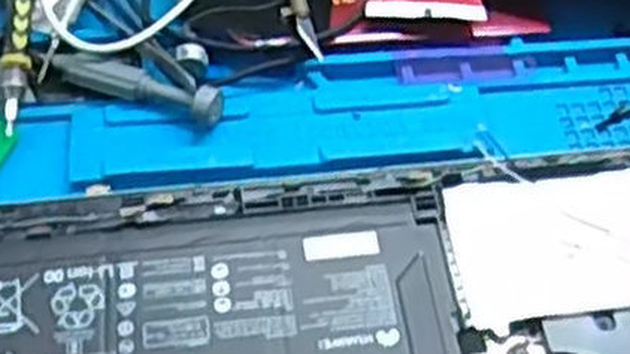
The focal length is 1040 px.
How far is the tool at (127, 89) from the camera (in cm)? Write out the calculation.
Edges: (51, 58), (223, 110)
True span across the line of sight: about 8.1 cm
Apparent span = sqrt((223 - 51)^2 + (110 - 58)^2) = 180 px
Distance = focal length * true span / apparent span = 1040 * 8.1 / 180 = 46.8 cm
